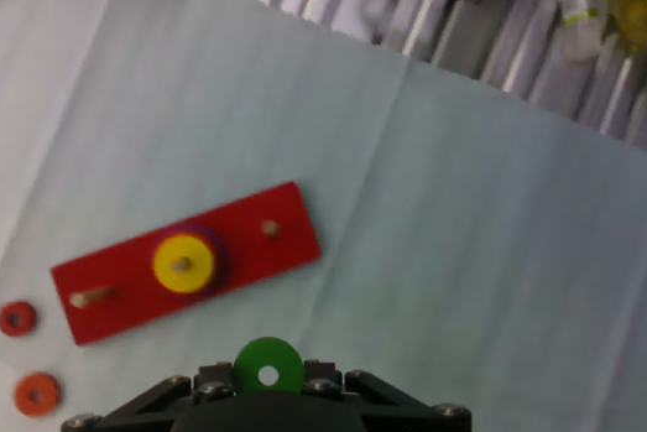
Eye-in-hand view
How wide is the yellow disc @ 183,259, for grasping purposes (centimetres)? 3.5 centimetres or so.
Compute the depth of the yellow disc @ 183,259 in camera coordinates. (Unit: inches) It's 12.6 inches away.
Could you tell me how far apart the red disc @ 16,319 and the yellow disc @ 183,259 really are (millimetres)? Roughly 105 millimetres in a straight line.
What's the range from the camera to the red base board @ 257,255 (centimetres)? 32.8 centimetres from the camera.
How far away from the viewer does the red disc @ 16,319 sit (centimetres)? 32.7 centimetres from the camera.
